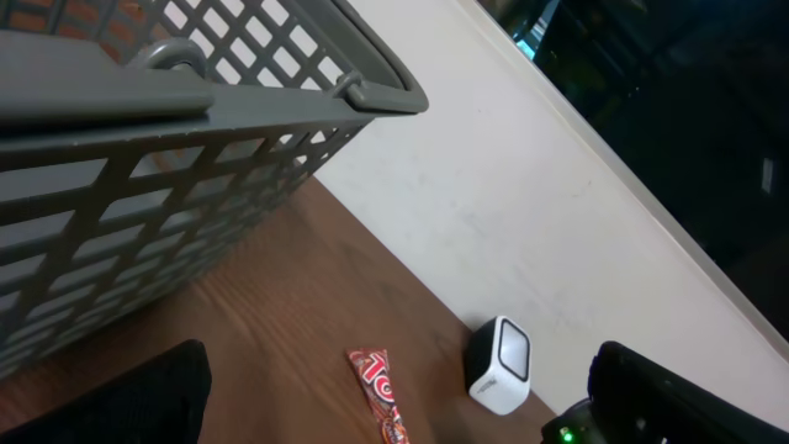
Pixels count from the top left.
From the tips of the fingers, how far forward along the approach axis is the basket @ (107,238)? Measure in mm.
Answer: 60 mm
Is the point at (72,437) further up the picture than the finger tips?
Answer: no
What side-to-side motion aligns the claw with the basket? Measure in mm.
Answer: 108 mm left
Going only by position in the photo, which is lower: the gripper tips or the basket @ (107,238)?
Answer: the gripper tips
